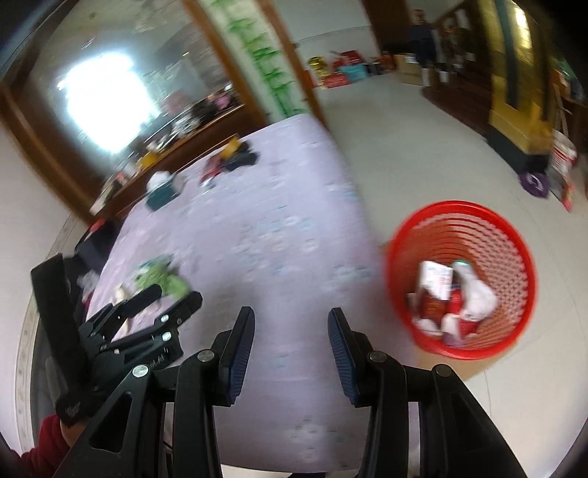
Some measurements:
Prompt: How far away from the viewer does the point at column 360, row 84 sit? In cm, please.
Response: About 275.3 centimetres from the camera.

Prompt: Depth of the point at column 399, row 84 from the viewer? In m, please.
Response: Maybe 2.337 metres.

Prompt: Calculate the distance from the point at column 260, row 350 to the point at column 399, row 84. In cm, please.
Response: About 373.1 centimetres, straight-line.

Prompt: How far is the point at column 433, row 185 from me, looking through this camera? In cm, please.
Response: The point at column 433, row 185 sits about 121.2 centimetres away.

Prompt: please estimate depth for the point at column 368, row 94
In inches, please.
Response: That's 94.3 inches.

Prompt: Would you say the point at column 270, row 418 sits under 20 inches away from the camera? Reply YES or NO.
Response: YES

